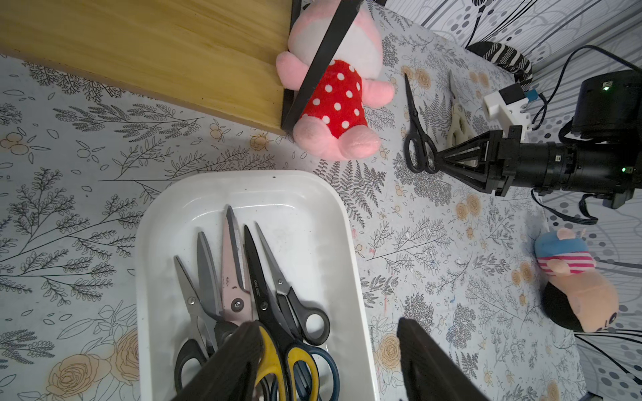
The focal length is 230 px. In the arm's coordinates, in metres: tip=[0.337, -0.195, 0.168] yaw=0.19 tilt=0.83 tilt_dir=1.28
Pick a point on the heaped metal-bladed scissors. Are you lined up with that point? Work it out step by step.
Heaped metal-bladed scissors: pixel (243, 288)
Going straight down, the gripper lands at: (258, 290)
Gap right in the picture ~ -0.014 m
Gap up in the picture ~ 0.003 m
Picture right, in the arm's axes = (cos(yaw), sin(yaw)) = (cos(0.19), sin(0.19)) = (0.982, 0.189)
Picture up, in the arm's axes = (-sin(yaw), cos(yaw)) = (-0.189, 0.982)
Move = gap right * picture right + gap up * picture up = -0.014 * (0.982, 0.189) + 0.003 * (-0.189, 0.982) = (-0.014, 0.000) m
Goal = tip + move = (0.337, -0.195) + (-0.014, 0.000) = (0.323, -0.195) m
Length of the move = sqrt((-0.014)**2 + 0.000**2) = 0.014 m
Lined up (within 0.02 m)? 0.014 < 0.02, so yes
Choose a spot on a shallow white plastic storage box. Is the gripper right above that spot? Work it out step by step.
Shallow white plastic storage box: pixel (347, 243)
Going straight down, the gripper lands at: (258, 290)
Gap right in the picture ~ 0.072 m
Gap up in the picture ~ 0.042 m
Picture right, in the arm's axes = (cos(yaw), sin(yaw)) = (cos(0.19), sin(0.19)) = (0.982, 0.189)
Picture up, in the arm's axes = (-sin(yaw), cos(yaw)) = (-0.189, 0.982)
Move = gap right * picture right + gap up * picture up = 0.072 * (0.982, 0.189) + 0.042 * (-0.189, 0.982) = (0.063, 0.055) m
Goal = tip + move = (0.337, -0.195) + (0.063, 0.055) = (0.400, -0.140) m
Length of the move = sqrt(0.063**2 + 0.055**2) = 0.084 m
Lined up (within 0.02 m)? 0.084 >= 0.02, so no
